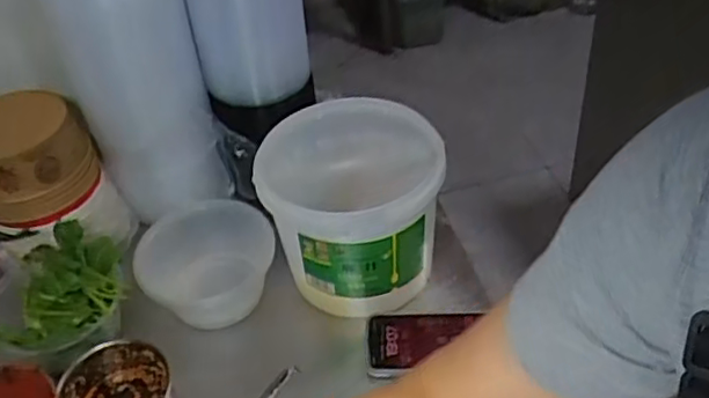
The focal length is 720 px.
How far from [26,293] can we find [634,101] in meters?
1.421

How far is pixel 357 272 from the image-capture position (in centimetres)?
81.1

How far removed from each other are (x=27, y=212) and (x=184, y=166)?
21.5 cm

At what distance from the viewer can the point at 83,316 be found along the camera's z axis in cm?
85.8

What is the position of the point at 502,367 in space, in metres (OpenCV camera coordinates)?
(0.079, 0.090, 0.383)

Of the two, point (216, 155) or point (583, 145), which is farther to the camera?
point (583, 145)

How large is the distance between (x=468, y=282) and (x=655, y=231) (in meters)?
0.622

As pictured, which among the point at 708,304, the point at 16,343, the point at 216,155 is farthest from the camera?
the point at 216,155

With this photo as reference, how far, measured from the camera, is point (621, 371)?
0.317m

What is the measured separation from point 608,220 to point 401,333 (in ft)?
1.819

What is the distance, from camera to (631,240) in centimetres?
28.9

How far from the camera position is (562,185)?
216.1 cm

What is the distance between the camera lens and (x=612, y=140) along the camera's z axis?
1.745 meters

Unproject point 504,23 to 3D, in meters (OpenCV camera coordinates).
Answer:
(0.553, -0.647, 2.639)

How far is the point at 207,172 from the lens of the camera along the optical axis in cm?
104.9

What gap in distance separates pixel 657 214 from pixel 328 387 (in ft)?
1.942

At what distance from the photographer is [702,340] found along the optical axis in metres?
0.265

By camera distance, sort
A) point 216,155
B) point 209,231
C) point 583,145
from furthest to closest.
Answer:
point 583,145 → point 216,155 → point 209,231

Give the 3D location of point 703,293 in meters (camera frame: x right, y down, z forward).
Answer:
(0.132, 0.036, 0.270)

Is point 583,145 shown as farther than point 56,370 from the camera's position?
Yes

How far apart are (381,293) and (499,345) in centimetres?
46.8

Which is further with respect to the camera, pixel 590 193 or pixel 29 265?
pixel 29 265

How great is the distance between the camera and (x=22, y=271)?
0.882 meters
